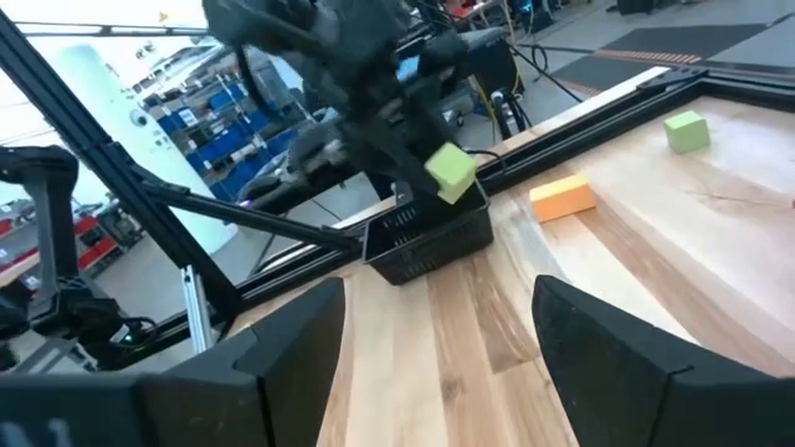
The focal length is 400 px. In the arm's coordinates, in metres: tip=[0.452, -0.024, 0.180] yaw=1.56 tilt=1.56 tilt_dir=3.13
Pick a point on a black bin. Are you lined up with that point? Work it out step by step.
Black bin: at (427, 239)
Spot straight below the gripper: below the image
Error right in the image ≈ -0.034 m
Error up in the image ≈ 0.295 m
Image right, in the arm's axes = (cos(yaw), sin(yaw)) = (cos(1.56), sin(1.56)) = (0.011, 1.000)
Image up, in the arm's axes = (-sin(yaw), cos(yaw)) = (-1.000, 0.011)
Move = error right * image right + error up * image up = -0.034 * (0.011, 1.000) + 0.295 * (-1.000, 0.011) = (-0.295, -0.031) m
Target = tip + move = (0.452, -0.024) + (-0.295, -0.031) = (0.157, -0.055) m
Length of the move = sqrt((-0.295)^2 + (-0.031)^2) = 0.297 m
Lined up (within 0.02 m)? 0.297 >= 0.02, so no
